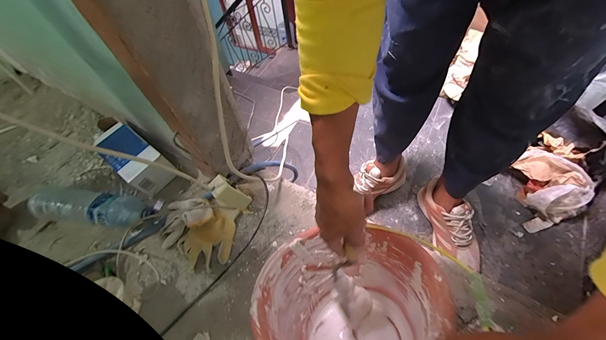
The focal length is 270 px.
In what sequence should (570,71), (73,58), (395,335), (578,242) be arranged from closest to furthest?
(570,71)
(395,335)
(73,58)
(578,242)

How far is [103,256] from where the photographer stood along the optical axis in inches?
26.20

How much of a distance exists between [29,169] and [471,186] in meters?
1.308

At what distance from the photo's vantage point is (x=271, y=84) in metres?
2.158

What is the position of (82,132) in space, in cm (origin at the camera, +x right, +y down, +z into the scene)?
(-75.5, -12.8, 90.9)

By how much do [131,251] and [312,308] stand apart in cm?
47.3

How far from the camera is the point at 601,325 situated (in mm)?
197

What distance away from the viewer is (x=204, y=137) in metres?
0.599

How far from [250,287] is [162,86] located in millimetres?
462

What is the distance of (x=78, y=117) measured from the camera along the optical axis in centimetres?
96.6

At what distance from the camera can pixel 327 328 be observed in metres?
0.542

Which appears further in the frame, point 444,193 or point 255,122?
point 255,122

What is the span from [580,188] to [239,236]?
955mm

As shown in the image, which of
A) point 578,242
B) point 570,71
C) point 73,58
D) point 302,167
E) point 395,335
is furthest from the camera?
point 302,167

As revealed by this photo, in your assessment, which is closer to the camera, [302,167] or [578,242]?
[578,242]

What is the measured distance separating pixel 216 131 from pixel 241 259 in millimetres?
316

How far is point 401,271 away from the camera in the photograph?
1.555 feet

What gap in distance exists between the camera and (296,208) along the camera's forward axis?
719 millimetres

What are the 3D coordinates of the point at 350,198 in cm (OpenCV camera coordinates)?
(6.2, 3.7, 34.9)

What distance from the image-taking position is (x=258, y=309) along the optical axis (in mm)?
413

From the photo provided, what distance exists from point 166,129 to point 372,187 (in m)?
0.568

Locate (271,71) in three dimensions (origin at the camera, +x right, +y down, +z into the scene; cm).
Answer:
(-33.5, -103.8, 277.9)

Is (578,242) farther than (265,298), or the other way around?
(578,242)
